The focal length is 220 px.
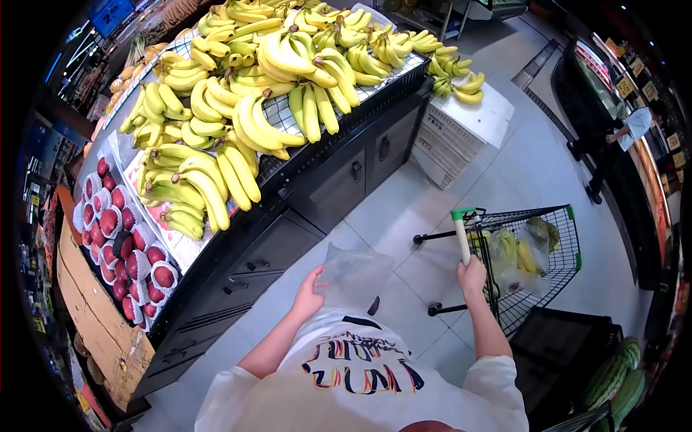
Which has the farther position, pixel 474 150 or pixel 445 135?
pixel 445 135

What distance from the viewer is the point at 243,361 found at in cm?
35.0

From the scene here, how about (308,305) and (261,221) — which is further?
(261,221)

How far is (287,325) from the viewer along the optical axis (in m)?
0.424

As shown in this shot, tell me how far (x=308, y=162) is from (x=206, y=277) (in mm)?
565

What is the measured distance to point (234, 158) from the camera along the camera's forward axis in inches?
20.80

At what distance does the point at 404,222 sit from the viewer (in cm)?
156.8

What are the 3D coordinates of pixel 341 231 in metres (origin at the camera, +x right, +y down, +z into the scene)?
(-0.122, 0.098, 1.559)

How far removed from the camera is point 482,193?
1.700 metres

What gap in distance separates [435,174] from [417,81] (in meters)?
0.829

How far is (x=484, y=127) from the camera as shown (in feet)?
2.956

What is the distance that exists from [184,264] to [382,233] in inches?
48.84

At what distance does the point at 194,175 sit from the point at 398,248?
1.273 meters

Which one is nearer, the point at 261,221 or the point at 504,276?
the point at 261,221

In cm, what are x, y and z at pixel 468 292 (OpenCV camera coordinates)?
(27.7, 18.8, 49.2)

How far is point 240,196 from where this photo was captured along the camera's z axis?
0.533 meters

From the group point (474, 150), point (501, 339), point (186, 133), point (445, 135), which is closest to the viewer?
point (501, 339)

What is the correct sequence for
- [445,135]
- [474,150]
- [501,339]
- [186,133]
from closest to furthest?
[501,339] → [186,133] → [474,150] → [445,135]

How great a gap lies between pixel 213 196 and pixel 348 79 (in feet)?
1.733

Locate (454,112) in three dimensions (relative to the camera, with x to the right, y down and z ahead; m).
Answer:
(0.459, -0.504, 0.910)

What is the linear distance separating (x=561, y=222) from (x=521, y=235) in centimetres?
32.1

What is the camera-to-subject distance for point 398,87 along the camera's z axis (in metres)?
0.726

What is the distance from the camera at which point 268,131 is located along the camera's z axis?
53.4cm
